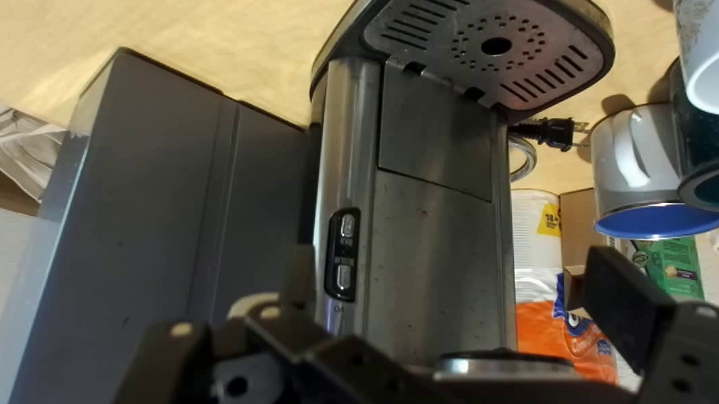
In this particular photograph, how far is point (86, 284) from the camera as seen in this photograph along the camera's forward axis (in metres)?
0.314

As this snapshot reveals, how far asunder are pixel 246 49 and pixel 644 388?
1.135 feet

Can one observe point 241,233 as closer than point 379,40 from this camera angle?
No

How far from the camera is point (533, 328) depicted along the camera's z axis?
1.814 feet

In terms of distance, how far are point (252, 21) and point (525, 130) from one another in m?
0.243

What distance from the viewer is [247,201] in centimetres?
41.7

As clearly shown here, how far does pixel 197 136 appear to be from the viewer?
0.398m

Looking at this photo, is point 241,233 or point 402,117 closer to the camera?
point 402,117

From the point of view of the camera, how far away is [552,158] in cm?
50.8

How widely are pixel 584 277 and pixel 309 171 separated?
0.217m

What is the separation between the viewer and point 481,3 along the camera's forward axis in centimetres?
28.1

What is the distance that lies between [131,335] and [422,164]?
0.730 ft

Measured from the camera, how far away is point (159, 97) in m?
0.383

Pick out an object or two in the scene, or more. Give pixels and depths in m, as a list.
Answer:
- dark gray plastic bin [175,186]: 0.374 m
- table [203,17]: 0.337 m
- single-serve coffeemaker [436,233]: 0.322 m

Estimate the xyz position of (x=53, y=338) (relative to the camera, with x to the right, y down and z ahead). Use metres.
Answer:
(-0.184, 0.082, 0.295)

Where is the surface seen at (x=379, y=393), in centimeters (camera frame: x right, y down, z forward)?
(0.3, 3.2, 8.3)

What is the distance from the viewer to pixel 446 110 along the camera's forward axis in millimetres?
356

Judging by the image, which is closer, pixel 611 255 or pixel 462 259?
pixel 611 255
